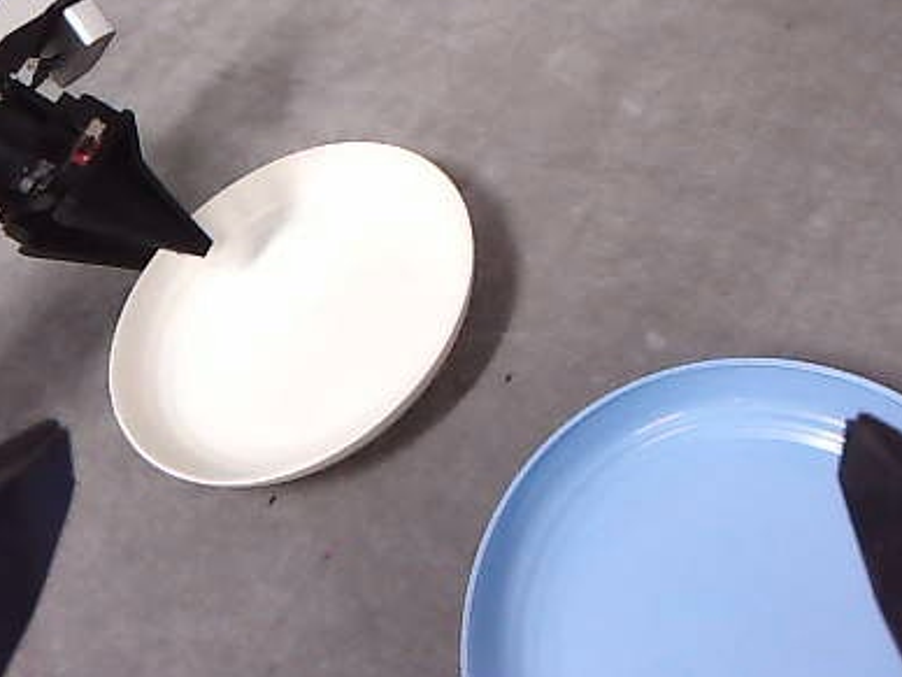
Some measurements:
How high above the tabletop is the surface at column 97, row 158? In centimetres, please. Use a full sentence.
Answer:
Measured up from the tabletop, the surface at column 97, row 158 is at 11.4 centimeters.
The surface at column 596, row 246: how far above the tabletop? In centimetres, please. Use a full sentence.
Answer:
Measured up from the tabletop, the surface at column 596, row 246 is at 0.0 centimeters.
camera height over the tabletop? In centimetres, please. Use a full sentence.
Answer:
The camera is 39.3 centimeters above the tabletop.
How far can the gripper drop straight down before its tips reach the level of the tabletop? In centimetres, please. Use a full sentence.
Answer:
The fingertips are 28.7 centimeters off the tabletop.
